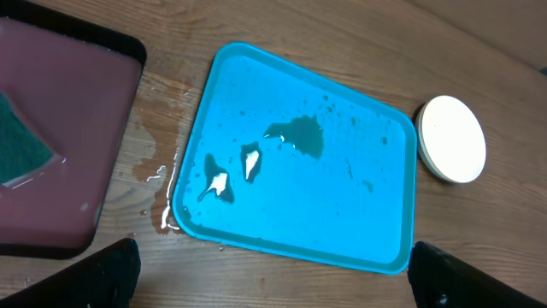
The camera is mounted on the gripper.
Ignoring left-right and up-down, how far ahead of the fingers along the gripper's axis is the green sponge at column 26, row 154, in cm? 18.9 centimetres.
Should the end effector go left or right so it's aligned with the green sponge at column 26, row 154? Left.
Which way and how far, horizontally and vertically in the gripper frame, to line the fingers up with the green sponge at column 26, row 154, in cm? Left 26.2 centimetres and down 5.5 centimetres.
